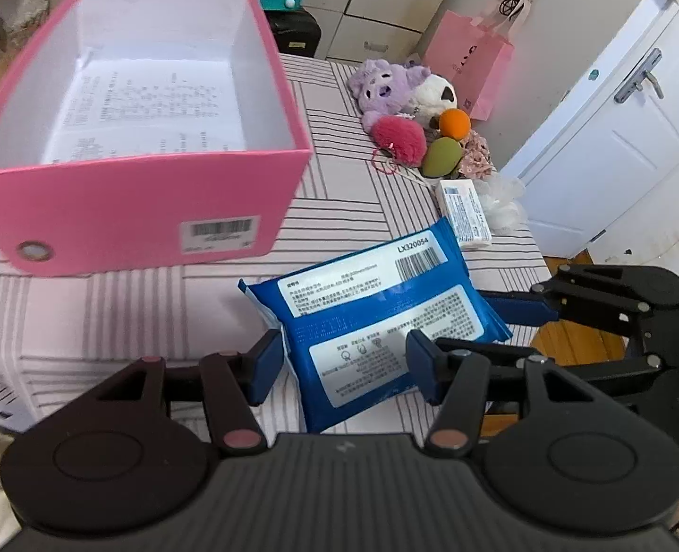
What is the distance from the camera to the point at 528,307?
169 millimetres

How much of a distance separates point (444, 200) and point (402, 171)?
6.1cm

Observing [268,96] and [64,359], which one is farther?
[268,96]

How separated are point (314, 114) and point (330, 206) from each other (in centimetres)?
13.7

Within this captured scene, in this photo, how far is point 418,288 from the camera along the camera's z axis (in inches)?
7.12

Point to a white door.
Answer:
[624, 129]

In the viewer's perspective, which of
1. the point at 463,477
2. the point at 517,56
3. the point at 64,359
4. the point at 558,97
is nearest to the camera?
the point at 463,477

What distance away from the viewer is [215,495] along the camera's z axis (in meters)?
0.045

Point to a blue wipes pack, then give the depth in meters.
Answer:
(369, 323), 0.169 meters

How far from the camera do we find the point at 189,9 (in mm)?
277

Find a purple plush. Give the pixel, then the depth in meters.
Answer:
(383, 86), 0.371 meters

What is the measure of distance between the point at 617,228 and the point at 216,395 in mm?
1880

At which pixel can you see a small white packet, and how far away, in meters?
(463,211), 0.341 meters

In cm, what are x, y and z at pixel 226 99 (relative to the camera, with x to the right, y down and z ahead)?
(-12.2, -18.7, 32.8)

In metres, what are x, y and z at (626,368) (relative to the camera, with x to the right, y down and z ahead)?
(0.116, 0.040, 0.105)

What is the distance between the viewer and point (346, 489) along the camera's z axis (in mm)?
50

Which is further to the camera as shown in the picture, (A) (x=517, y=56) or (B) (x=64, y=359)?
(A) (x=517, y=56)

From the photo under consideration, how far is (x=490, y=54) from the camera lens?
0.767 m

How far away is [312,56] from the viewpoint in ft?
2.813

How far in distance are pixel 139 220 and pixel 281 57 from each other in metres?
0.359

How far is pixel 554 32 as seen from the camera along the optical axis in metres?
0.629

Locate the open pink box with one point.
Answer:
(142, 152)

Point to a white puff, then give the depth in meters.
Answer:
(501, 195), 0.361 meters
